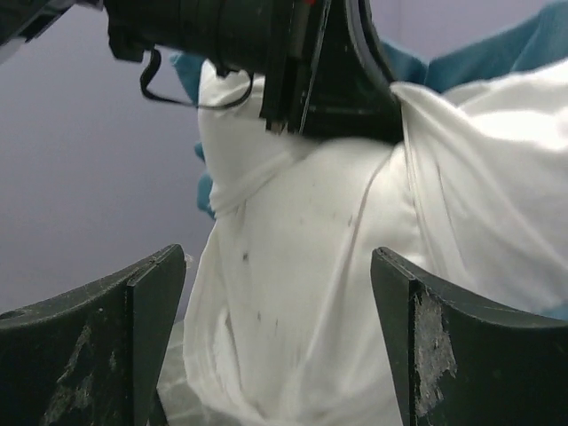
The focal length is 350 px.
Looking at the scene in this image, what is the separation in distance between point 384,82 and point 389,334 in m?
0.144

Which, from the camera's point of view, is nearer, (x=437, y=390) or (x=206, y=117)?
(x=437, y=390)

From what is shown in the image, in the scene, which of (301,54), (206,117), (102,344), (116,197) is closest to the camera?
(102,344)

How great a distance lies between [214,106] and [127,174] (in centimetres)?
38.1

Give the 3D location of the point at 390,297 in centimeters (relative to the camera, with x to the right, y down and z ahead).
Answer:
(3.7, 3.2, 12.9)

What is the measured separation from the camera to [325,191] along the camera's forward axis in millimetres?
224

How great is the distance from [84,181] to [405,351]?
1.821 ft

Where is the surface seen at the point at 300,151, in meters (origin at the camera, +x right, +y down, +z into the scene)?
(0.007, -0.040, 0.238)

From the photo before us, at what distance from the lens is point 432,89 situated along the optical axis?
22.6 centimetres

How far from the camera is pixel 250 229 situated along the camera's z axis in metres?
0.273

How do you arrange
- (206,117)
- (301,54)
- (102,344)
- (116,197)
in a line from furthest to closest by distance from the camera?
(116,197) → (206,117) → (301,54) → (102,344)

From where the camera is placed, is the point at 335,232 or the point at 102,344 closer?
the point at 102,344

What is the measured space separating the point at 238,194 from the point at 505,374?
22.8cm

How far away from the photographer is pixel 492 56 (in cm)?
20.1

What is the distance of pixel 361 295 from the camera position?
8.11 inches

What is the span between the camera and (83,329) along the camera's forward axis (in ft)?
0.249

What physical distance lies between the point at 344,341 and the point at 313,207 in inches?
3.37

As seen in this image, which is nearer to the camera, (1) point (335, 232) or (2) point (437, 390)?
(2) point (437, 390)

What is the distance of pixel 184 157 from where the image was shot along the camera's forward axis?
1.999ft

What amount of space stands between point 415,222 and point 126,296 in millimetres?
145

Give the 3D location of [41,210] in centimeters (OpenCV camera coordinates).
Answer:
(-37.0, 0.0, 51.2)

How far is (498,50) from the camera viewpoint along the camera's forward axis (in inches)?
7.83

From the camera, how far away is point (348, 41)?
0.184 metres
